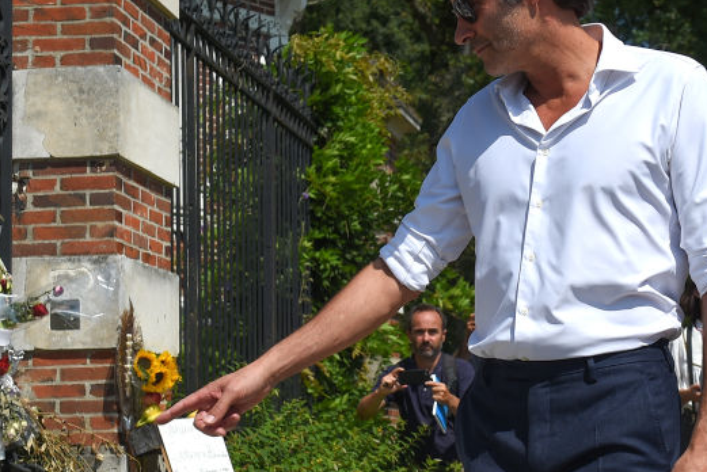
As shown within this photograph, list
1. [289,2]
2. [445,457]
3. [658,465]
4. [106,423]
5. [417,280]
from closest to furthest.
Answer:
1. [658,465]
2. [417,280]
3. [106,423]
4. [445,457]
5. [289,2]

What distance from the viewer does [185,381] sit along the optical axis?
22.9 ft

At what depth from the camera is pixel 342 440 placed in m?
6.58

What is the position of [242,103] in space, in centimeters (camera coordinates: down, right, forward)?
(-82, -69, 845)

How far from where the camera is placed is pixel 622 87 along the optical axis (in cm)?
276

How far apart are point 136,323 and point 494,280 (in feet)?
11.7

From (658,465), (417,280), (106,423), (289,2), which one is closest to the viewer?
(658,465)

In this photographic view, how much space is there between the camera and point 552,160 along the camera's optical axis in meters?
2.76

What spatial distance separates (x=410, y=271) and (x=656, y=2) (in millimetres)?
23065

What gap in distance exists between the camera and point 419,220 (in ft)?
10.1

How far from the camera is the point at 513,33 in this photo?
2844 mm

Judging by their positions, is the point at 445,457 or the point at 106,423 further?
the point at 445,457

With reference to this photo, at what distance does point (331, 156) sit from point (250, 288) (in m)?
2.64

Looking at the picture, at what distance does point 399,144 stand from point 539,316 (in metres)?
18.4

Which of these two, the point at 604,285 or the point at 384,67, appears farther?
the point at 384,67

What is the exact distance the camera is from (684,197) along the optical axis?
2654mm

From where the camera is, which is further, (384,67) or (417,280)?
(384,67)

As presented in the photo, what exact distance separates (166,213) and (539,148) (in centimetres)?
413

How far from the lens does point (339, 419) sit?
7384 mm

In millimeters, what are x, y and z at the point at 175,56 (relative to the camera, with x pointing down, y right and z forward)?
(-925, -916, 7069)

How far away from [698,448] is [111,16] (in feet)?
13.9

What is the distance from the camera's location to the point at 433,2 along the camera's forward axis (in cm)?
2208

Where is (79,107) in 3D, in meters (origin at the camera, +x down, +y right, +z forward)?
(-0.56, -1.21, 6.05)
